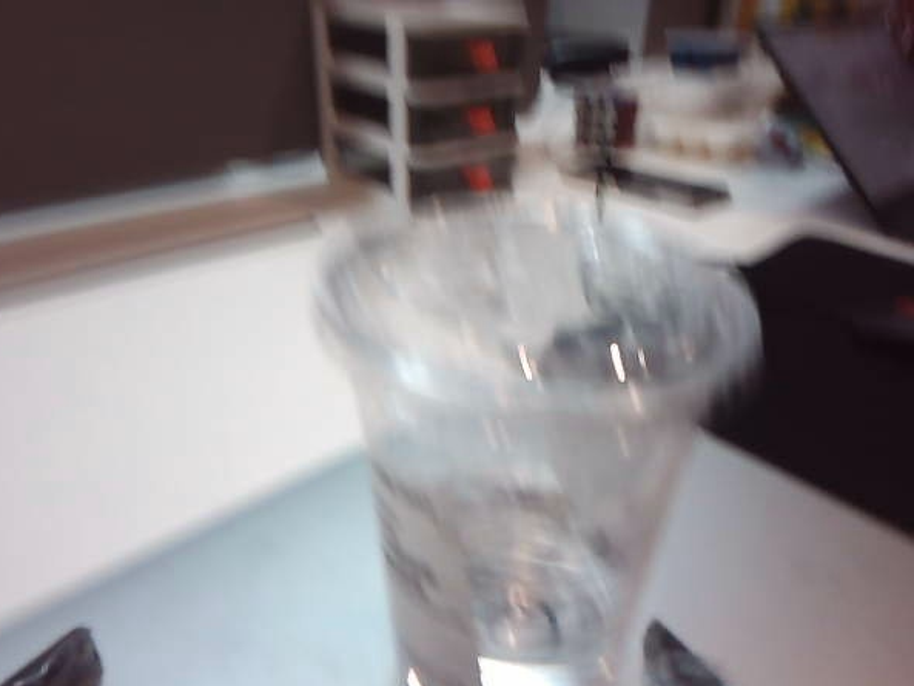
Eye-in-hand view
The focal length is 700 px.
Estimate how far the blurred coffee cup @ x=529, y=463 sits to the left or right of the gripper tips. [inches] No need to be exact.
About 1 in right, I think.
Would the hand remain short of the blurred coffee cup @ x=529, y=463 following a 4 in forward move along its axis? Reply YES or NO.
NO
